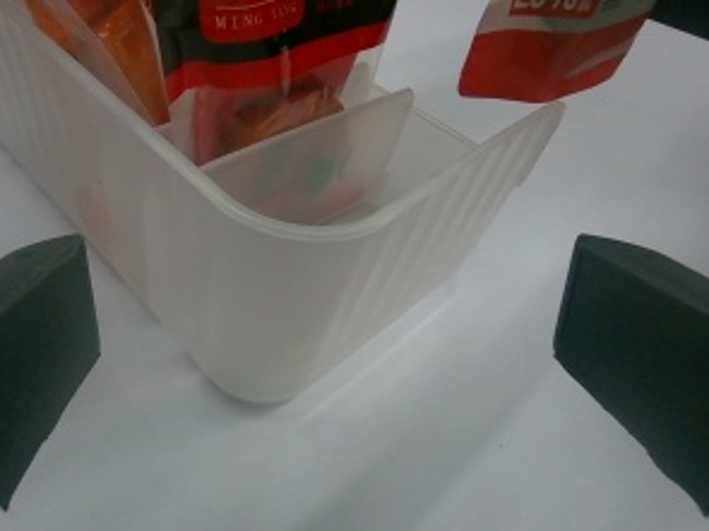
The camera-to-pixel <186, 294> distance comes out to 0.147 m.
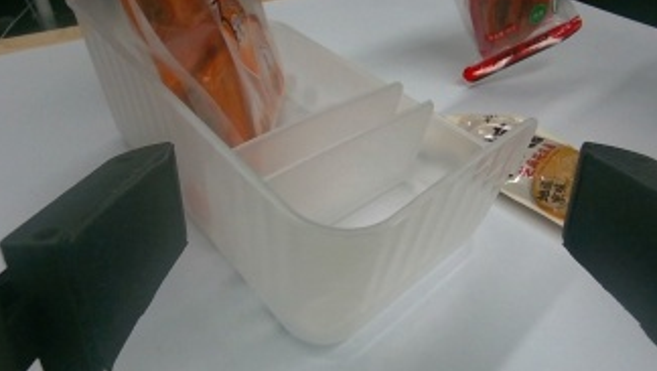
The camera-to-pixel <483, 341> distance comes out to 0.208 m.
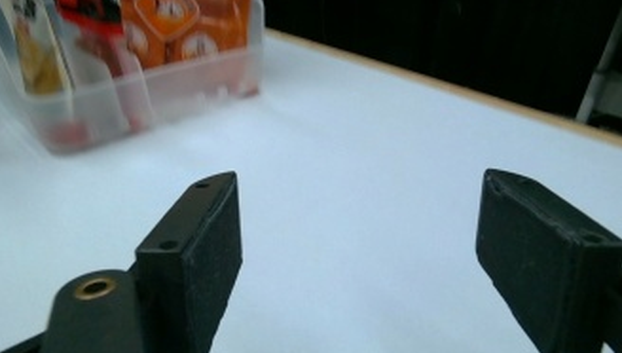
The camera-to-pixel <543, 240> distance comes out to 0.075 m.
